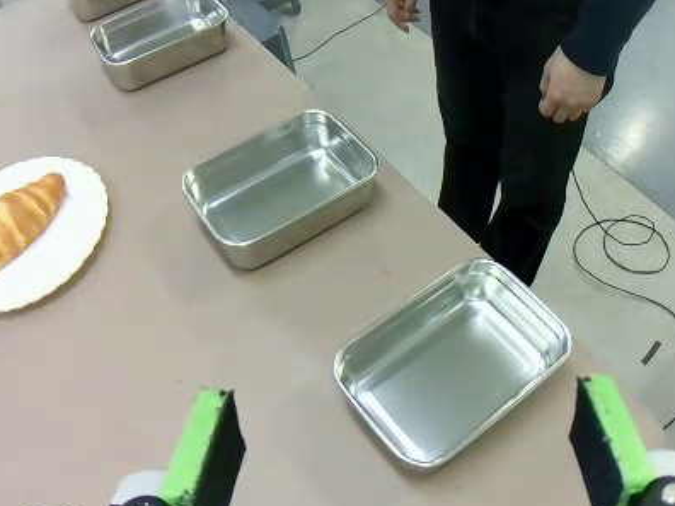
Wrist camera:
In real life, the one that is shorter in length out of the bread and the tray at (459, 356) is the bread.
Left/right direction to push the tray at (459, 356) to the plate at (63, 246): left.
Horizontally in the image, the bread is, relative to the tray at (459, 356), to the left.
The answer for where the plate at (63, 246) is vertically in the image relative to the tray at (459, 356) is up.
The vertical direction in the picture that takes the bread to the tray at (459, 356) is down.
